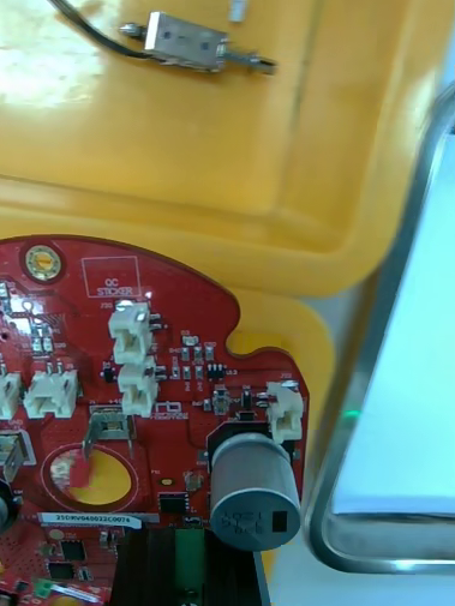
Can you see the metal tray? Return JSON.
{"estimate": true}
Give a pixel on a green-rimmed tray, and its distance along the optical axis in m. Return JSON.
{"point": null, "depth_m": null}
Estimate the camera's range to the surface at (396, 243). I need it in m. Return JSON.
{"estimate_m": 0.210}
